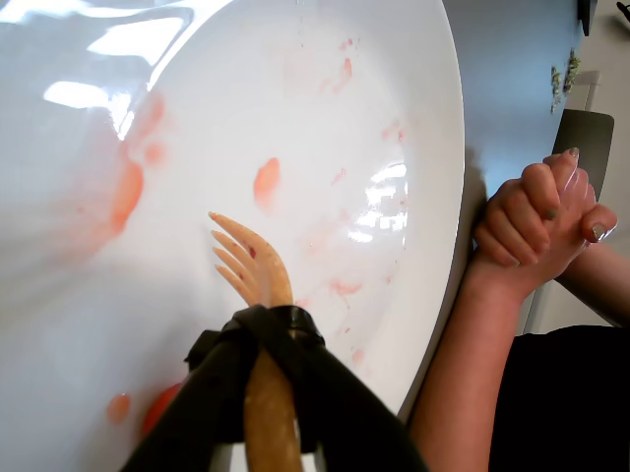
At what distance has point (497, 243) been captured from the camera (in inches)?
15.48

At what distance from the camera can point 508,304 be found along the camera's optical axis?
0.394 metres

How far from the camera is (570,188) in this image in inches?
14.66

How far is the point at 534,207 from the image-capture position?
0.370 m

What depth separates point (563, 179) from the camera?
0.368 metres

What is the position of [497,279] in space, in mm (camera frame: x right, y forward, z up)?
(108, 397, -36)

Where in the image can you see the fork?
(247,266)

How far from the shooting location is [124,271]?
138mm

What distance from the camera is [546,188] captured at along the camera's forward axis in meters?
0.359

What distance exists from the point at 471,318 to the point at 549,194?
4.25 inches

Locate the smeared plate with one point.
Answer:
(423, 118)

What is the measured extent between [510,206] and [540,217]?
0.080 ft

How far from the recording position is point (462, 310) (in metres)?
0.395

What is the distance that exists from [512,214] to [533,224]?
1.8cm

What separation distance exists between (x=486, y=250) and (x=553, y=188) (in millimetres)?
73

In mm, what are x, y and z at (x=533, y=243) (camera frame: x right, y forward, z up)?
(129, 373, -8)
